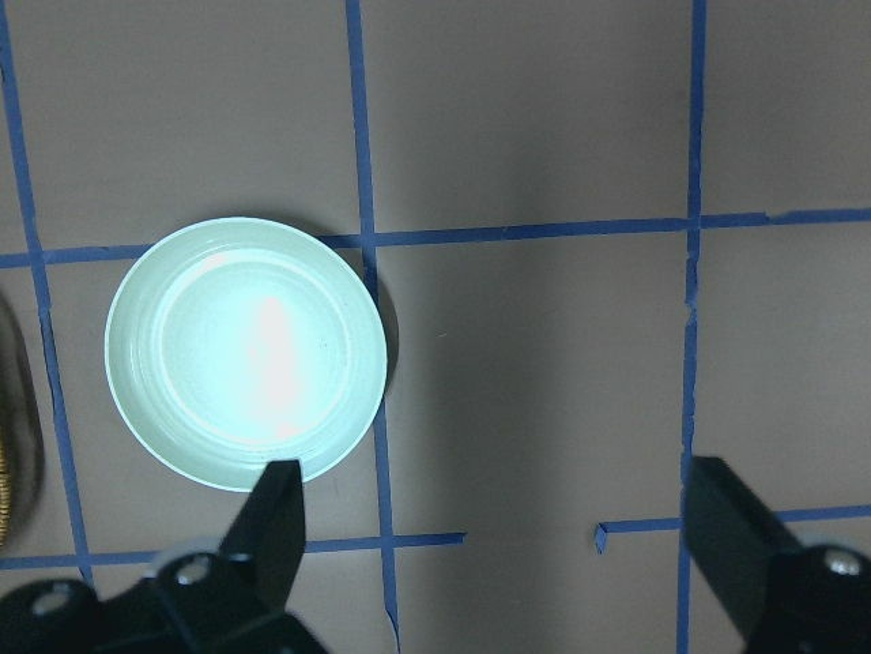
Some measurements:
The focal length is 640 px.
By how much should the gripper move forward to bring its tips level with the pale green plate at (247, 350)? (Unit: cm) Answer: 30.0
L/R offset to the pale green plate at (247, 350) from the tips? (Unit: cm) Answer: 16.4 to the left
